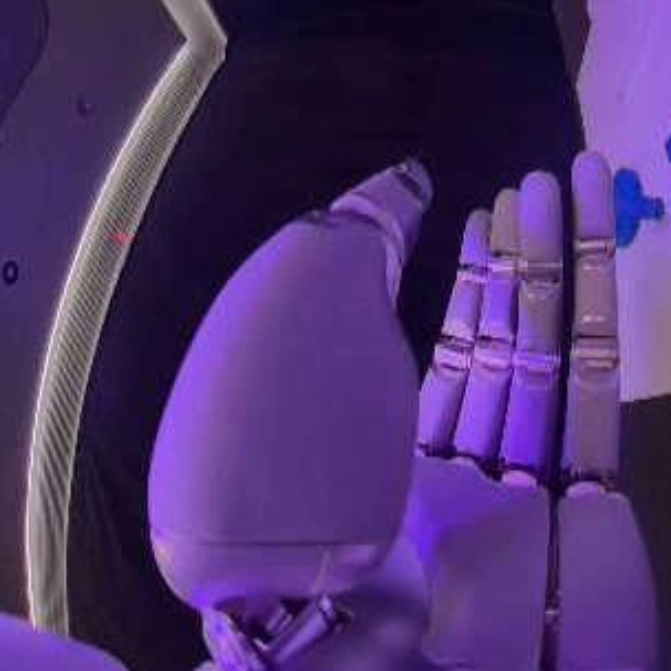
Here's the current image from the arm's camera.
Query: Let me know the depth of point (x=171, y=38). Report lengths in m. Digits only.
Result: 1.46
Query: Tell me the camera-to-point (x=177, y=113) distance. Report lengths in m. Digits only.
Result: 1.57
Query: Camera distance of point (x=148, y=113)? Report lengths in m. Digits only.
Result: 1.47
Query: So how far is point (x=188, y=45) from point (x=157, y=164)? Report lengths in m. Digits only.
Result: 0.69
